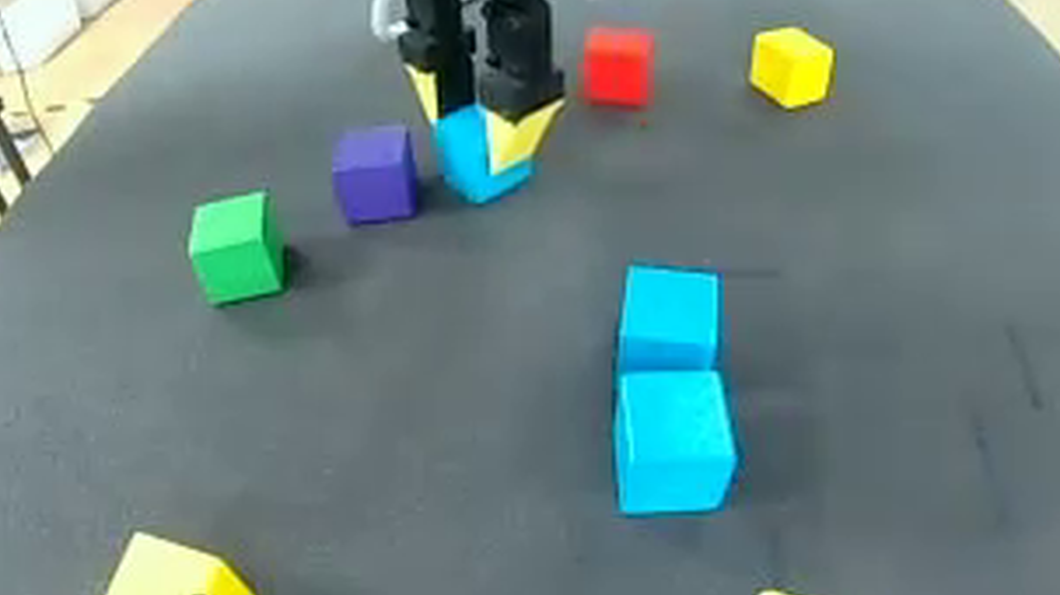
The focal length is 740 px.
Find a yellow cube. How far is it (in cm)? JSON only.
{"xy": [792, 64], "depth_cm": 33.5}
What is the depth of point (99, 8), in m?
2.660
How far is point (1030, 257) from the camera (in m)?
0.272
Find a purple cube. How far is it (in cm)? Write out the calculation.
Pixel: (372, 169)
Edges: (367, 132), (381, 218)
Span in the image = sqrt((381 - 367)**2 + (218 - 132)**2) = 87 px
True span ~ 3.7 cm
Depth = focal length * true span / span in the image = 740 * 3.7 / 87 = 31.5 cm
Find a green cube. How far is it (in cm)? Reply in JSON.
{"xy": [232, 232], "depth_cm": 26.5}
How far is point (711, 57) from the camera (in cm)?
38.8
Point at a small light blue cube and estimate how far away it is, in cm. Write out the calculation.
Pixel: (669, 432)
Edges: (676, 372), (676, 512)
Span in the image = 512 - 372 = 140 px
True span ~ 4.0 cm
Depth = focal length * true span / span in the image = 740 * 4.0 / 140 = 21.1 cm
